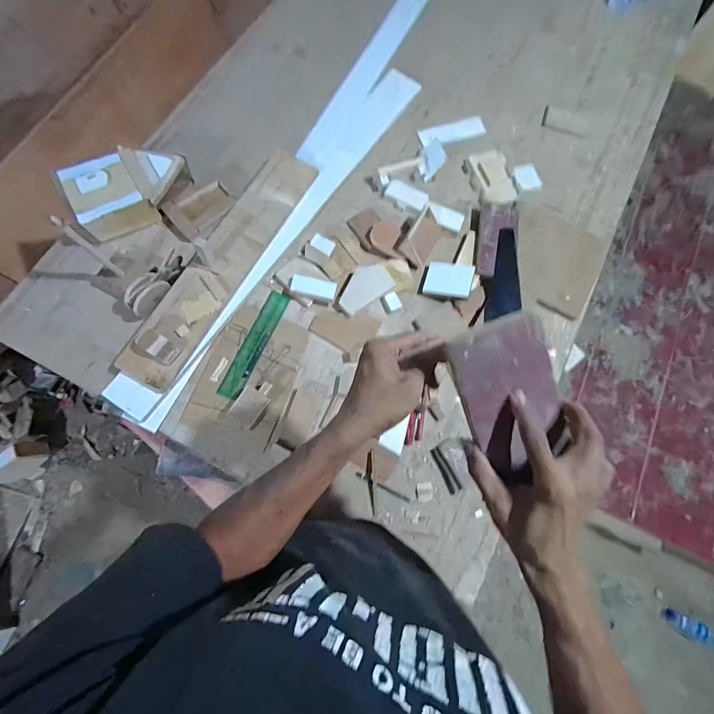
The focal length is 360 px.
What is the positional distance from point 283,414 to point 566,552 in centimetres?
53.3

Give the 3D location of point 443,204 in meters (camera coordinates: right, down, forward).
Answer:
(0.211, -0.370, 0.870)

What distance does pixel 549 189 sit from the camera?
3.021 feet

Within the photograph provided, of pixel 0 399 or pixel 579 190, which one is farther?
pixel 0 399

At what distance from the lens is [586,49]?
1036 mm

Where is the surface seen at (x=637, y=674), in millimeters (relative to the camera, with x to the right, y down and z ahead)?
(984, 1110, 1257)

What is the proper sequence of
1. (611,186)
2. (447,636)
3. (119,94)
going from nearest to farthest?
(447,636) → (611,186) → (119,94)

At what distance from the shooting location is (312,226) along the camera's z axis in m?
0.82

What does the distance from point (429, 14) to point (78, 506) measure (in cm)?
189.4

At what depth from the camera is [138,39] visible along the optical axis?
1.21m

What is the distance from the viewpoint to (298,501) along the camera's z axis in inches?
13.85

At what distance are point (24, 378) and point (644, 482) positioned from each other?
2188mm

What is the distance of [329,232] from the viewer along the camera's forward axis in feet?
2.74

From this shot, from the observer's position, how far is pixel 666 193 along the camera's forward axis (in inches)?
62.11

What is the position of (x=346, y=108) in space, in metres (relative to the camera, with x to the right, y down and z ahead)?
(-0.028, -0.640, 0.924)

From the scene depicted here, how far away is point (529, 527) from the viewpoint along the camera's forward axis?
312 millimetres

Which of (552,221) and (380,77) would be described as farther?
(380,77)

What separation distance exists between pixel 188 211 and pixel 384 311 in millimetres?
479

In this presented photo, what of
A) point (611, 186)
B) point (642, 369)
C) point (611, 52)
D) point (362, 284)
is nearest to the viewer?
point (362, 284)

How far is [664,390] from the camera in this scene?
4.533 ft

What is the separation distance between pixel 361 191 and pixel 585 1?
97.0 centimetres

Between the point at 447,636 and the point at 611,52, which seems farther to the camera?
the point at 611,52

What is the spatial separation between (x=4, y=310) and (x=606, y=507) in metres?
1.83
